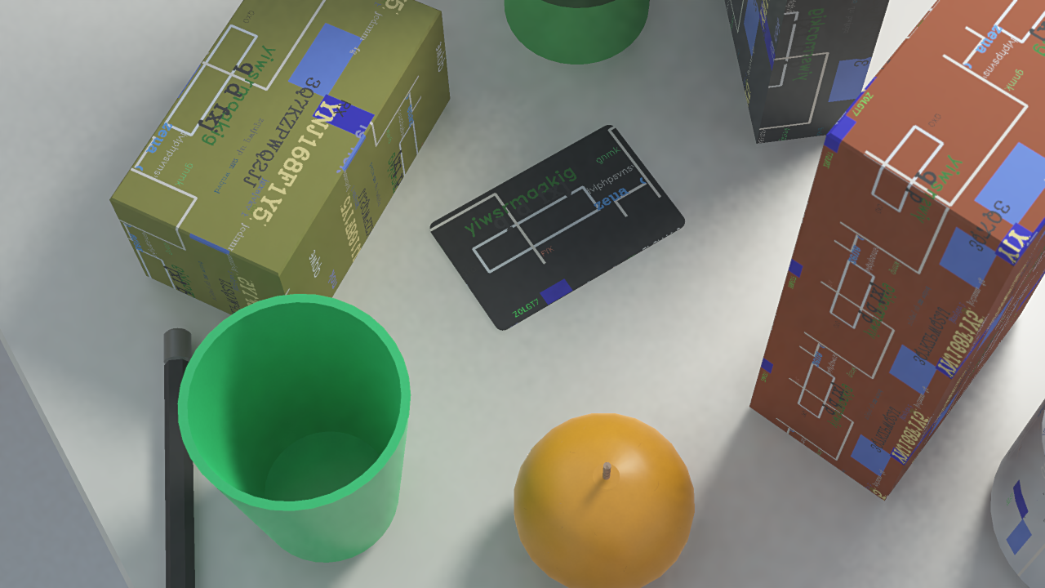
**Question:** From where this photo was taken, how far away is the spot at pixel (883, 26)?
a) 0.405m
b) 0.708m
**Answer:** b

**Question:** Looking at this photo, what's the depth of the card near (556, 226)?
a) 0.951m
b) 0.471m
c) 0.332m
d) 0.670m
**Answer:** d

**Question:** Give me the depth of the cup near (301, 421).
a) 1.760m
b) 1.046m
c) 0.622m
d) 2.961m
**Answer:** c

